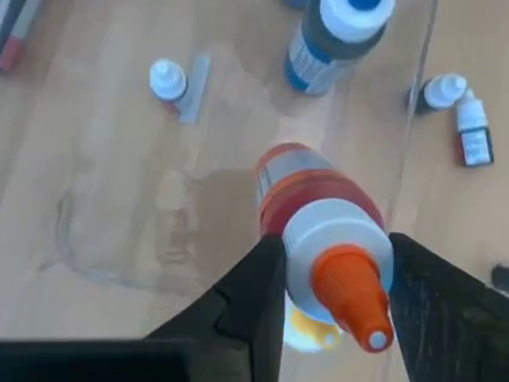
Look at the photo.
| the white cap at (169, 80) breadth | 2 centimetres |
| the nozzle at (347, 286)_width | 1 centimetre |
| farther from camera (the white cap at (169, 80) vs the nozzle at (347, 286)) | the white cap |
